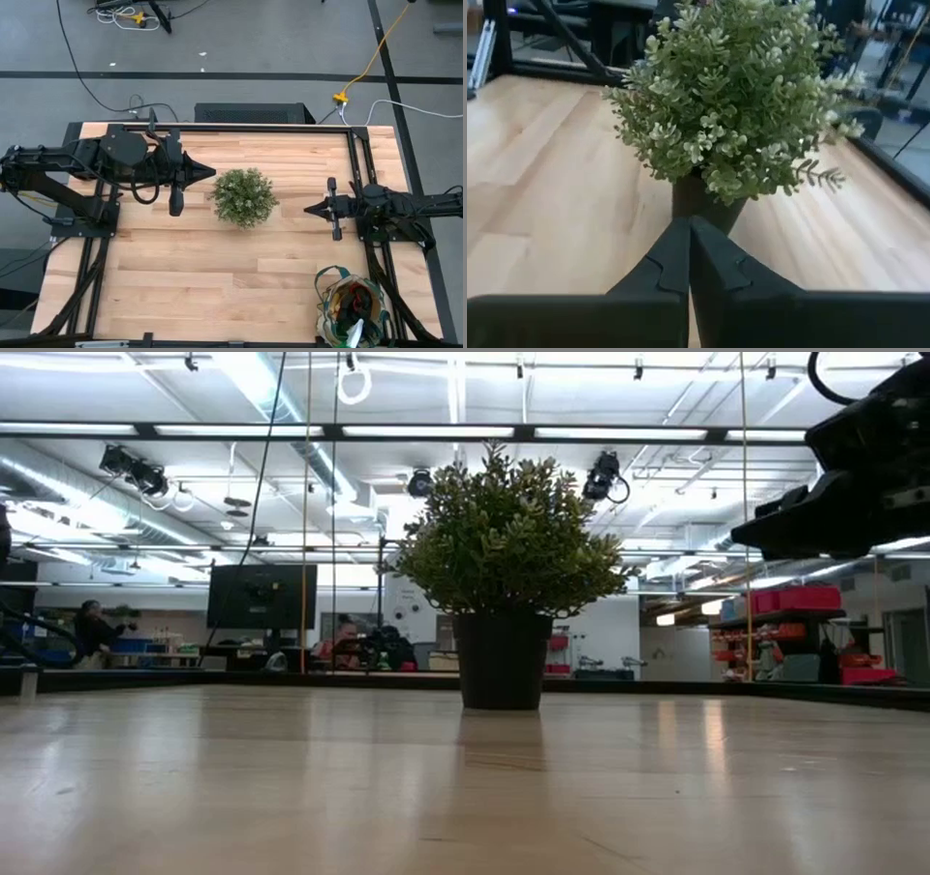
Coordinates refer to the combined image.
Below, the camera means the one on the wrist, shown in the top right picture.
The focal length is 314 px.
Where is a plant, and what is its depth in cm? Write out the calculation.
Pixel: (739, 87)
Opposite edges: (633, 147), (820, 66)
Span in the image = √((820 − 633)² + (147 − 66)²) = 204 px
Real span ≈ 14.0 cm
Distance = focal length × real span ÷ span in the image = 314 × 14.0 ÷ 204 = 21.5 cm
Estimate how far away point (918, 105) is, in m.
3.631
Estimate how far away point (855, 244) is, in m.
0.341
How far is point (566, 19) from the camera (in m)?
1.113
